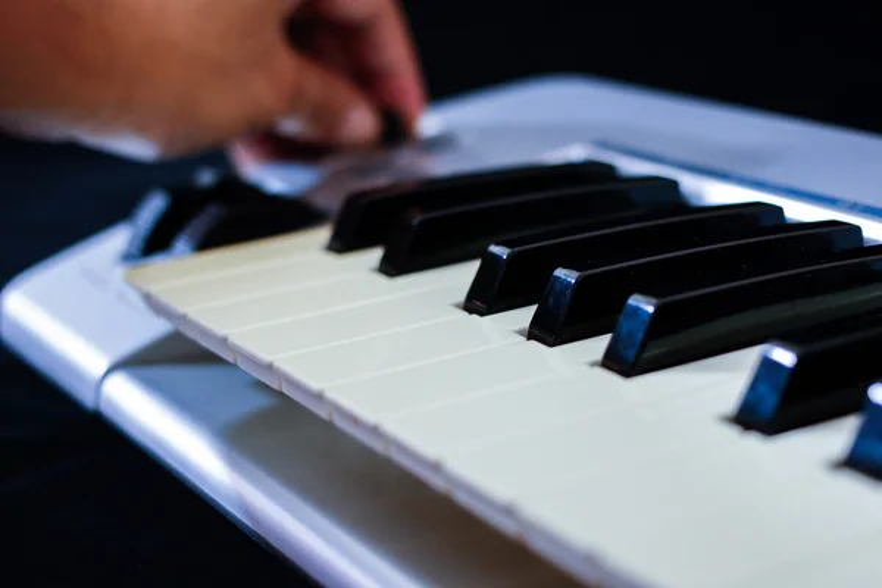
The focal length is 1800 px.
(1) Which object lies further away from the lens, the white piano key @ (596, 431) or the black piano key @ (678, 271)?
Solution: The black piano key.
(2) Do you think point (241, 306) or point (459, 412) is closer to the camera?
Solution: Point (459, 412).
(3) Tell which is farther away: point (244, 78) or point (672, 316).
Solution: Point (244, 78).
